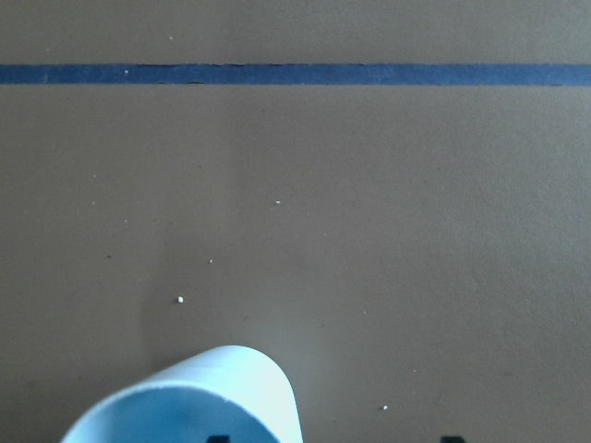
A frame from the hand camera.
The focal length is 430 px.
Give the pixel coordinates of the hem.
no hem in view
